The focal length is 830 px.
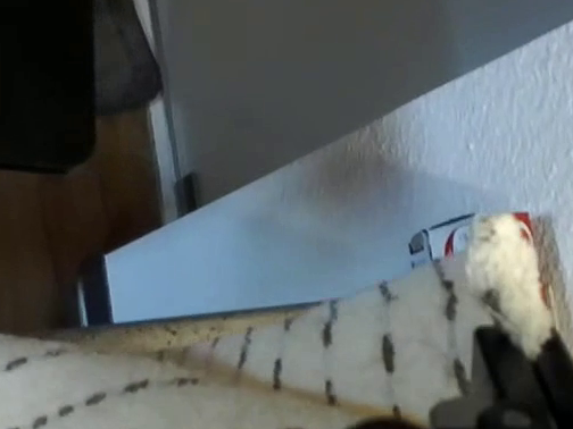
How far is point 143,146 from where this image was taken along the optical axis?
152.3cm

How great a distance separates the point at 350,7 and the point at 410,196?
18.57 inches

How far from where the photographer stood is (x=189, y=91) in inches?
57.67

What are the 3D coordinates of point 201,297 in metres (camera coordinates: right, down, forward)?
(-0.102, 0.103, 1.025)

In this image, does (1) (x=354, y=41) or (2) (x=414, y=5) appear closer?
(2) (x=414, y=5)

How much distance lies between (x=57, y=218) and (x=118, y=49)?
318 millimetres

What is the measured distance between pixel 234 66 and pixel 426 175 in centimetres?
72.4

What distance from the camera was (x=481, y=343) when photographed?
0.16 m

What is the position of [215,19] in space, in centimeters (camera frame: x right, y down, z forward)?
(-11.1, -31.1, 139.1)

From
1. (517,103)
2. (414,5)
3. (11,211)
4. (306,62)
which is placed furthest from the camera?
(11,211)

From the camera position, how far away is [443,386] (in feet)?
0.55

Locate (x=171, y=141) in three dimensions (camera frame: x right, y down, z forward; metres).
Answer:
(-0.201, -0.127, 1.517)

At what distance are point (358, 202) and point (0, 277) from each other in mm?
795

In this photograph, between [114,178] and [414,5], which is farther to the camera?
[114,178]

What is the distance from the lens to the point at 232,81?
134.4 cm

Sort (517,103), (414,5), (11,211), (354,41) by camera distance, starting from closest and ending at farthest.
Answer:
(517,103) < (414,5) < (354,41) < (11,211)

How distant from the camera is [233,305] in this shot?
0.95m

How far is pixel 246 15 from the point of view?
131.1 centimetres

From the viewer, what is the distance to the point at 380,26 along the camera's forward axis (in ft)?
3.39

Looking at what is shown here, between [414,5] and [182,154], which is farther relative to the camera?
[182,154]

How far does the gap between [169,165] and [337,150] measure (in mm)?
770

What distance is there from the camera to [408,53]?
0.98 metres

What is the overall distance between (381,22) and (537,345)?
36.05 inches
